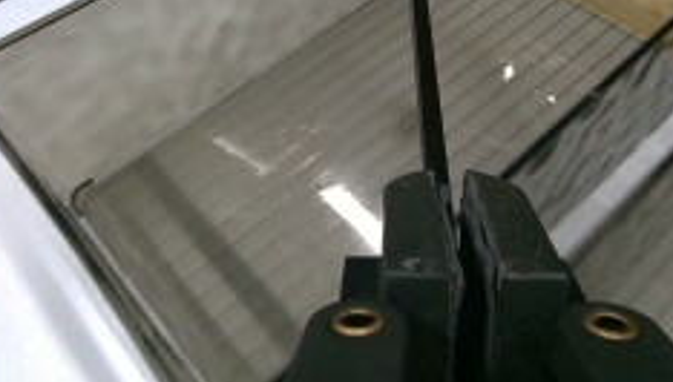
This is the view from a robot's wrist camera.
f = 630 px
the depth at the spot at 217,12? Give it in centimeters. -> Looks like 26.6 cm.
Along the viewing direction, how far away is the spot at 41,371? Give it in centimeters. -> About 23.3 cm.
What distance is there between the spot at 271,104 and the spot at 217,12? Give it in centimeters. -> Close to 4.7 cm.
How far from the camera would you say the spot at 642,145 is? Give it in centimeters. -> 24.6 cm or so.
